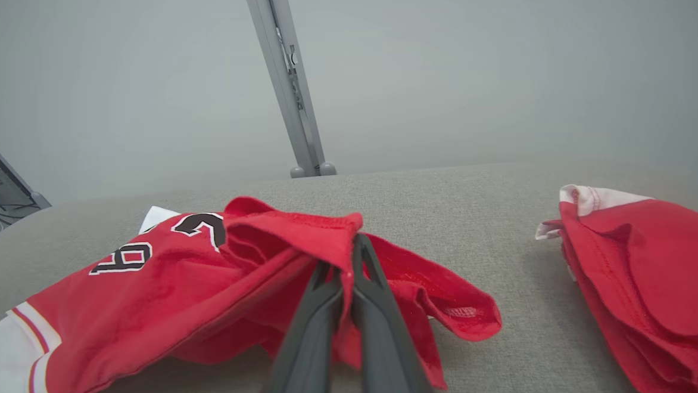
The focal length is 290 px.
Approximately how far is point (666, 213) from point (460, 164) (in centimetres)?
49.0

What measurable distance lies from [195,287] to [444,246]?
207 mm

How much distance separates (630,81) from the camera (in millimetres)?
535

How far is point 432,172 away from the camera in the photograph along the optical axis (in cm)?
42.1

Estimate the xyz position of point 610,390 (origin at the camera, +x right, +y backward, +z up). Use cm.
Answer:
(15.4, -15.9, -11.3)

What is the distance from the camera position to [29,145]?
32.68 inches

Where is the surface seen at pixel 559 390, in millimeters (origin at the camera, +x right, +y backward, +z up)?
(126, -165, -115)

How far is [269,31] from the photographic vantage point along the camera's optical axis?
0.59m

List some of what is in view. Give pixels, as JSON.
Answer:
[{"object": "garment", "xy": [297, 236]}]

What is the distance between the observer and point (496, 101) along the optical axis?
59.8cm

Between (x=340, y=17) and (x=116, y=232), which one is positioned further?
(x=340, y=17)

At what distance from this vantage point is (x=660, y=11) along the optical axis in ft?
1.54

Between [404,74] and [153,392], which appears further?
[404,74]

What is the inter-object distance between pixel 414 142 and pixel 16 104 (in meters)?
1.05

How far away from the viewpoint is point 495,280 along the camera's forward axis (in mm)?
233

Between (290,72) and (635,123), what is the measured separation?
69.7cm

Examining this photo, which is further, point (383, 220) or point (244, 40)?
point (244, 40)

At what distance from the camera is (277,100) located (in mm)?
662
